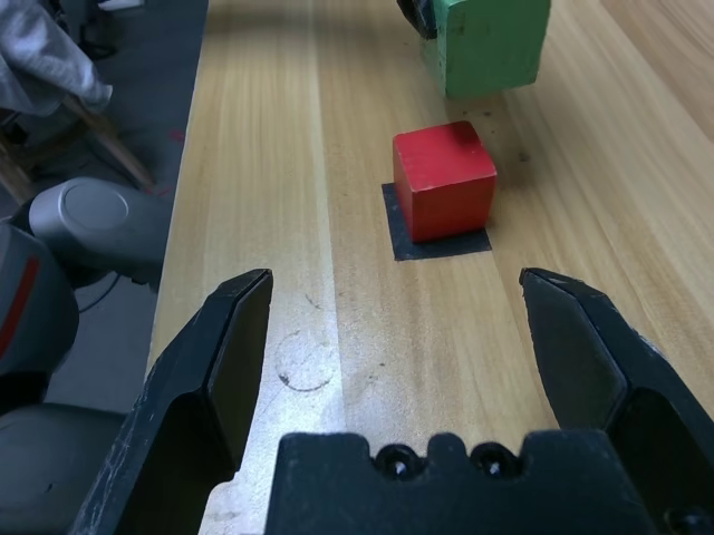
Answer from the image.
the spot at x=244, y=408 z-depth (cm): 10.0
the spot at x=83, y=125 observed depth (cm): 122.5
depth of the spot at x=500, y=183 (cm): 24.7
